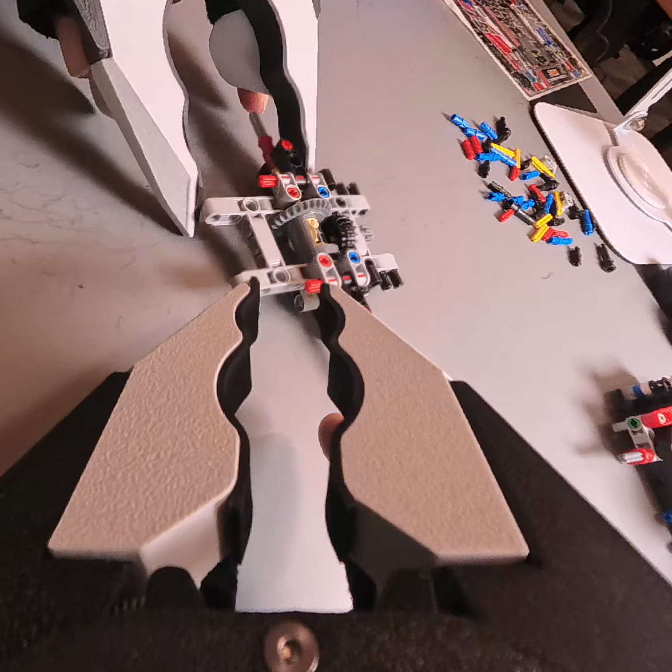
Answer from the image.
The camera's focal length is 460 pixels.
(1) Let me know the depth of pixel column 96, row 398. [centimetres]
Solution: approx. 8 cm
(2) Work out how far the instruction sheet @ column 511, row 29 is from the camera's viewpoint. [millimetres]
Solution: approx. 487 mm
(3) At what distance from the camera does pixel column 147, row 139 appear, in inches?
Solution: approx. 6 in
